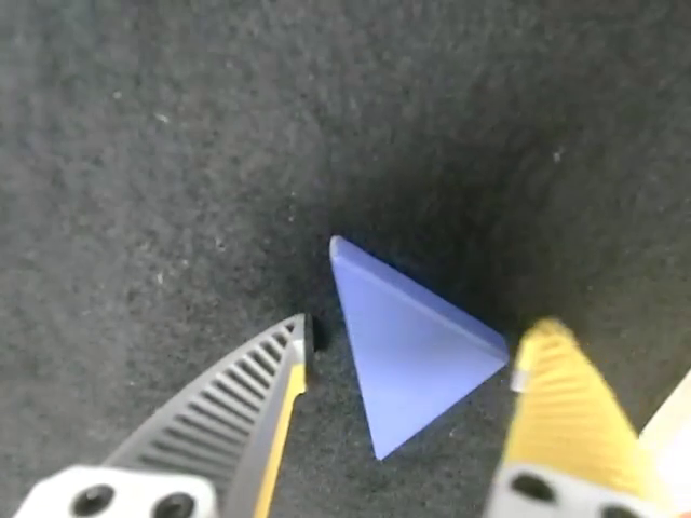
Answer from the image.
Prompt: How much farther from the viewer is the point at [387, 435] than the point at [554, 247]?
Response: 2.7cm

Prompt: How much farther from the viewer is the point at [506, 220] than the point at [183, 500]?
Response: 2.4cm

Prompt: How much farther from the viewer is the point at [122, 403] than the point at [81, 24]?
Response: 4.5cm

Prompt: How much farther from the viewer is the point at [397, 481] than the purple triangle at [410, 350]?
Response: 3.5cm

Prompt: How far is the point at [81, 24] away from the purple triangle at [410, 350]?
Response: 8.5cm

